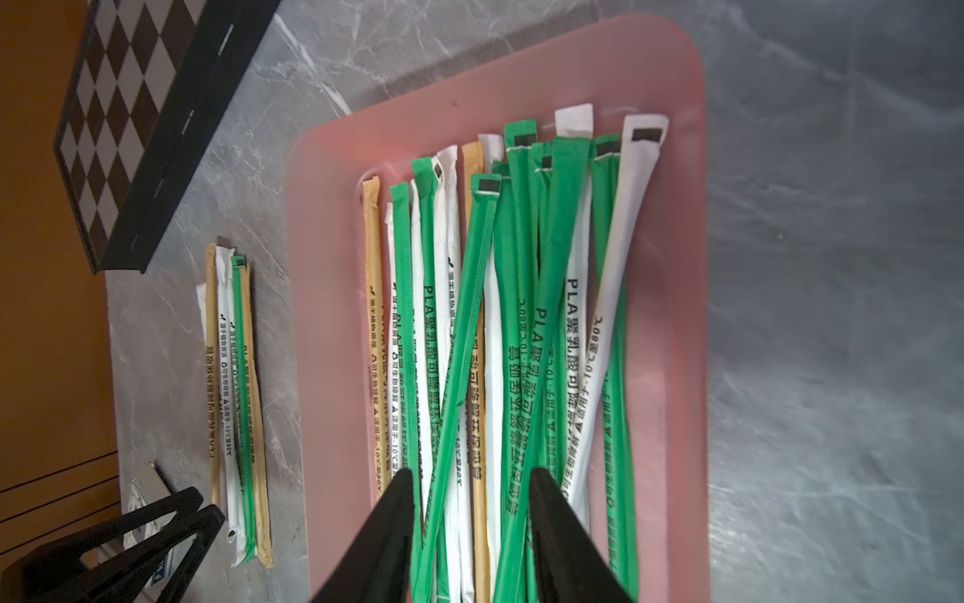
How far vertically does the boxed straws seen at (513, 262) sit from the gripper's forward line, in the gripper's own frame? Answer in mm. Answer: up: 30 millimetres
What is the projected distance from the fingertips to the boxed straws seen at (513, 262) along the approach direction? Answer in mm. Answer: about 86 millimetres
How far laterally do the gripper fingers have to travel to be aligned with the boxed straws seen at (513, 262)? Answer in mm. Answer: right: 18 millimetres
